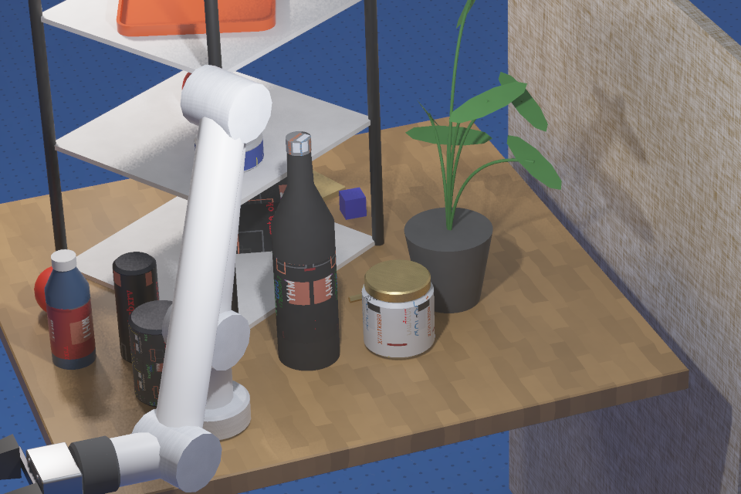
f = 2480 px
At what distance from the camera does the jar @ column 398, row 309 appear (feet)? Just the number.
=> 9.8
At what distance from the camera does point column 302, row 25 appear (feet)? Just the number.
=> 9.9
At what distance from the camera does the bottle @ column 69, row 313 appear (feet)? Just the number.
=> 9.8
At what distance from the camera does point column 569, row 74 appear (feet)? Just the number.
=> 11.0
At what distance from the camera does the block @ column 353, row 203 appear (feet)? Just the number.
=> 10.9
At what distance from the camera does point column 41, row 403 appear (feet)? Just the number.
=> 9.8
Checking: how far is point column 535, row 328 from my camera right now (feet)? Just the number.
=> 10.1
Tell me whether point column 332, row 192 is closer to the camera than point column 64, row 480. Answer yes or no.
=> No
